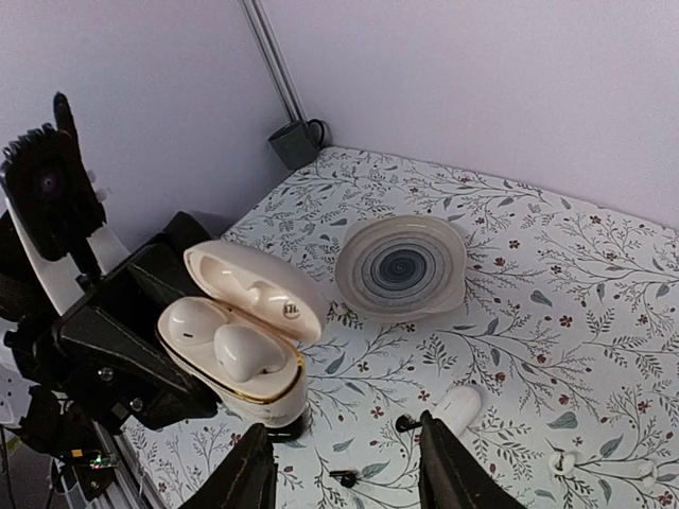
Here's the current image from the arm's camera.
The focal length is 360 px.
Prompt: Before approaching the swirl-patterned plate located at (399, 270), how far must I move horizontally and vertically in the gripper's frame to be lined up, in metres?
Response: Move 0.081m right and 0.145m down.

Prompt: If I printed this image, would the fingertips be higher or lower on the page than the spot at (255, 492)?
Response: In the image, the fingertips appear higher than the spot at (255, 492).

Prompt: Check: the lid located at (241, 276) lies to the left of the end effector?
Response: yes

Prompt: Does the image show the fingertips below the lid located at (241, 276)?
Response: Yes.

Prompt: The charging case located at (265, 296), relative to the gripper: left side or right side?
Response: Pretty sure it's left.

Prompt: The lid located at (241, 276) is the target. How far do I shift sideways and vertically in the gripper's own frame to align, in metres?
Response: Move 0.030m left and 0.037m up.

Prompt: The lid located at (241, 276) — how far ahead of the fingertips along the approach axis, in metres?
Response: 0.027m more.

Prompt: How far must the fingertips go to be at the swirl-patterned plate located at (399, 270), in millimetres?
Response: I estimate 408mm.

